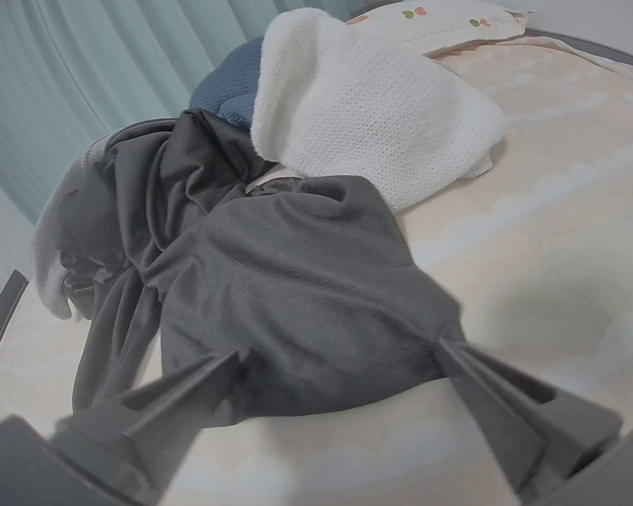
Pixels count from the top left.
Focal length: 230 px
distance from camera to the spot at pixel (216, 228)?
12.5 cm
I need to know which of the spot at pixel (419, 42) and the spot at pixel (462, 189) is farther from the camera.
the spot at pixel (419, 42)
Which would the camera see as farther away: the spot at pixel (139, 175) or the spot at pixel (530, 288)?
the spot at pixel (139, 175)
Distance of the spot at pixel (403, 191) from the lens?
11.2 cm
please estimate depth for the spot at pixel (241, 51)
15.3 cm
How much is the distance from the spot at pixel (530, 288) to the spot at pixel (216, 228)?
15.2 cm
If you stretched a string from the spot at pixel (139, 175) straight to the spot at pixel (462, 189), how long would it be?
23.0 cm
